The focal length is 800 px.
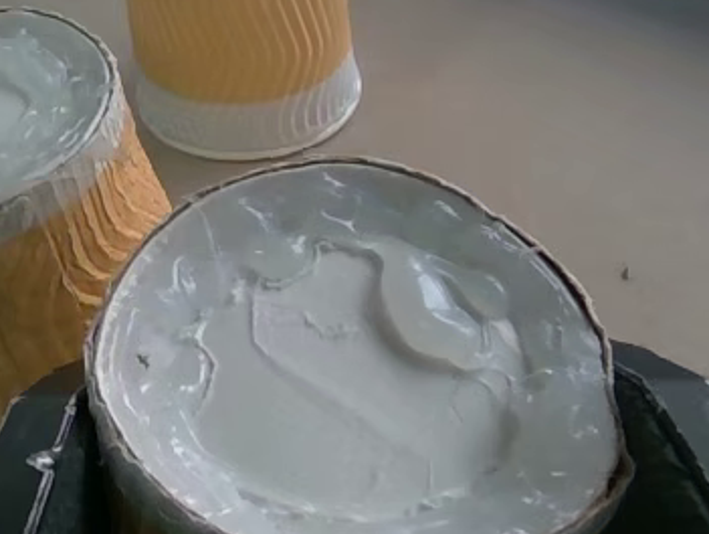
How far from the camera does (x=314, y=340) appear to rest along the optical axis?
8.3 cm

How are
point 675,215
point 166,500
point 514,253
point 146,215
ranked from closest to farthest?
point 166,500, point 514,253, point 146,215, point 675,215

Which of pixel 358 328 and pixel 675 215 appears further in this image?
pixel 675 215

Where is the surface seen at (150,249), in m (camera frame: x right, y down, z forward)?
(-0.023, -0.002, 0.088)

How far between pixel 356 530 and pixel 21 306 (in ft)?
0.206

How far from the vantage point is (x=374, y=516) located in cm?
7.0

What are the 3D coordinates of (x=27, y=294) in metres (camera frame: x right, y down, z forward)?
(-0.045, 0.004, 0.106)

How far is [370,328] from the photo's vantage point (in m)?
0.084

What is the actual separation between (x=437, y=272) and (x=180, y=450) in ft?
0.114

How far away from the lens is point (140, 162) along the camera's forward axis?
121 millimetres

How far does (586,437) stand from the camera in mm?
77

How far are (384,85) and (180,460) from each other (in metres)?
0.201

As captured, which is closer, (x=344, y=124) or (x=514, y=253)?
(x=514, y=253)

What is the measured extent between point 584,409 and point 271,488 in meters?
0.031

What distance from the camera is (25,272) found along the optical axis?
0.341 feet

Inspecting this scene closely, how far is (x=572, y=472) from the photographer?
0.074 meters

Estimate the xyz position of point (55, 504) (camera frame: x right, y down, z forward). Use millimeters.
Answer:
(-26, 21, 68)

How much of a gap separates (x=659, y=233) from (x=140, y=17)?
14.8cm

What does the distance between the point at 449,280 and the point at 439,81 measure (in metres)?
0.179

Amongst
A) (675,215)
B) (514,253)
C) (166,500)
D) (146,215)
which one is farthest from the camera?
(675,215)

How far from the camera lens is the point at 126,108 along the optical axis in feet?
0.378

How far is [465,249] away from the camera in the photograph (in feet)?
0.301
